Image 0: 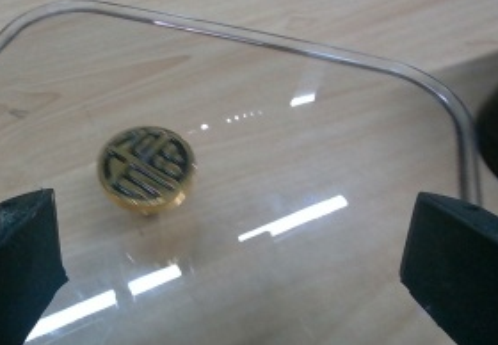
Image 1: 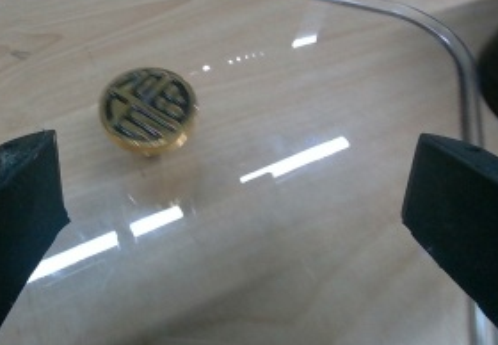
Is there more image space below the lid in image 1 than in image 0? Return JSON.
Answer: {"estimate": "yes"}
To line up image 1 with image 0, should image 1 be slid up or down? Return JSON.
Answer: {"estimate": "down"}
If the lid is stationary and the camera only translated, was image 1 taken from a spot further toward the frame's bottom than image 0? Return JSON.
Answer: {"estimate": "yes"}
